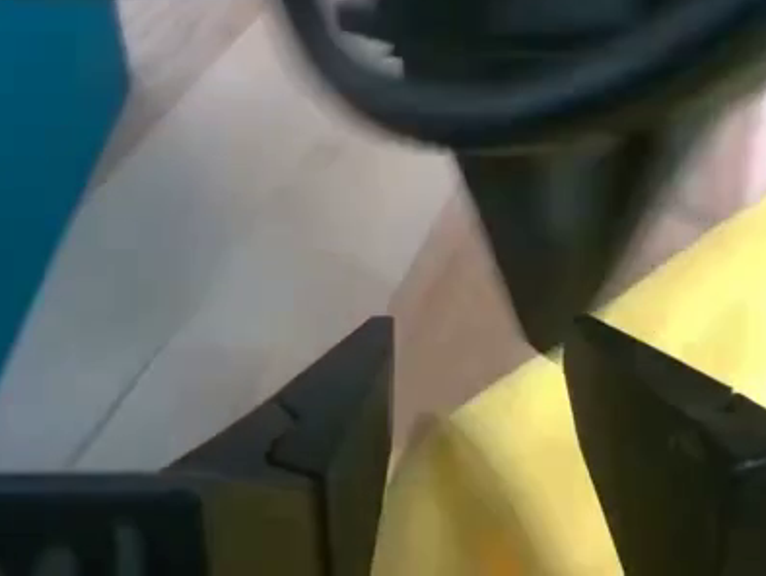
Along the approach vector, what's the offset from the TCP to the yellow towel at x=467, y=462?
21mm
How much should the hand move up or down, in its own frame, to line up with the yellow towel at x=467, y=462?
45mm down
